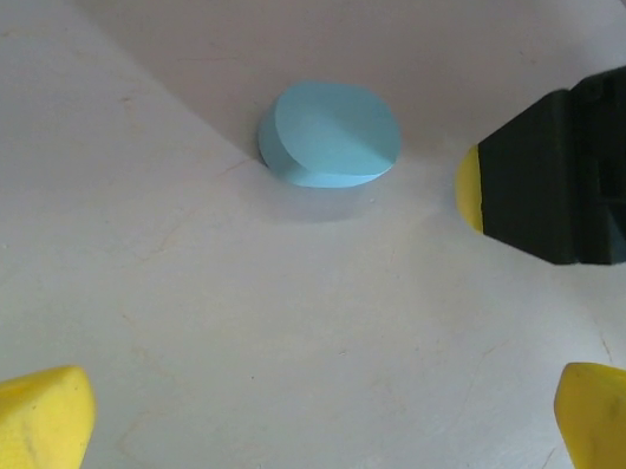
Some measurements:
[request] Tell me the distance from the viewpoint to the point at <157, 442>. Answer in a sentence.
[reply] The point at <157, 442> sits 15.5 cm from the camera.
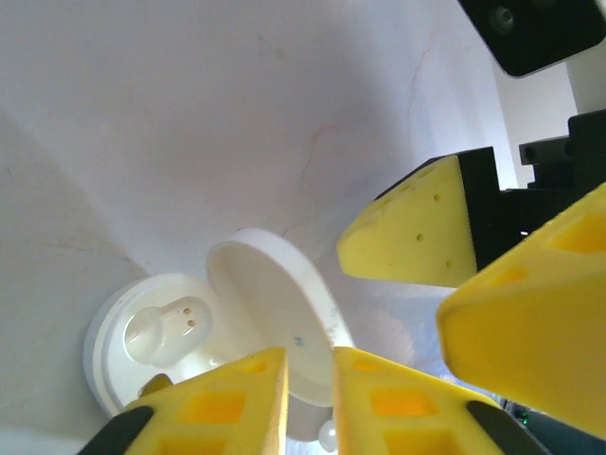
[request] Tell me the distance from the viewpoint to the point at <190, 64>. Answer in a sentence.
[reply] The point at <190, 64> sits 13.6 cm from the camera.
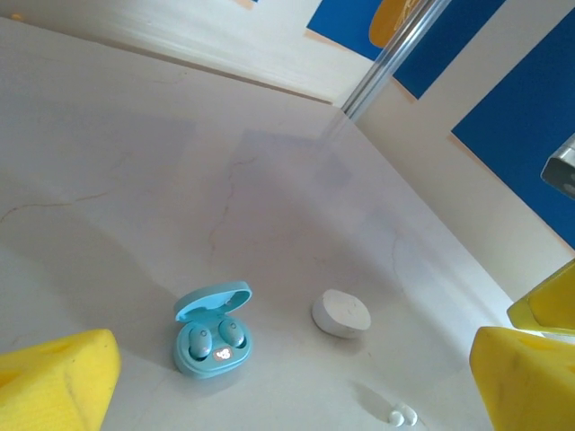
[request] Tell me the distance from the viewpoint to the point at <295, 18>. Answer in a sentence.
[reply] The point at <295, 18> sits 65.0 cm from the camera.
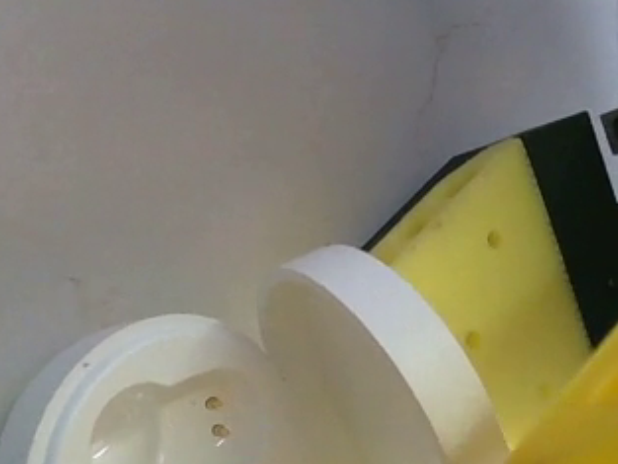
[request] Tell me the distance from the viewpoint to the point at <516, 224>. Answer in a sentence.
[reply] The point at <516, 224> sits 13.5 cm from the camera.
